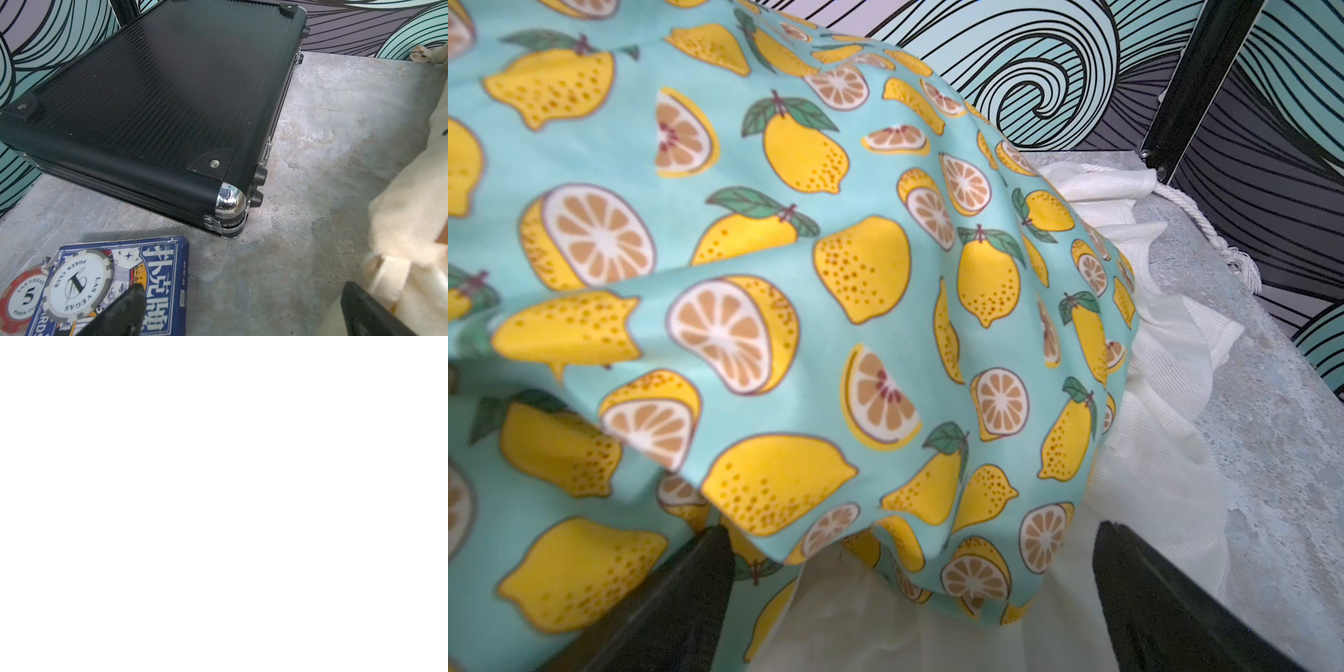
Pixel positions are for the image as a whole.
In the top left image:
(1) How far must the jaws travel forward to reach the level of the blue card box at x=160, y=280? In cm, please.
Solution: 2.5 centimetres from the fingertips.
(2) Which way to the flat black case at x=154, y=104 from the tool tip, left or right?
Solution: Looks like left.
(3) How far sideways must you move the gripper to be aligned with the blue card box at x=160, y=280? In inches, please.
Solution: Maybe 2.2 inches to the left.
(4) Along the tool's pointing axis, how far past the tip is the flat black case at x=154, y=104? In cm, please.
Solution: Around 10.7 centimetres forward.
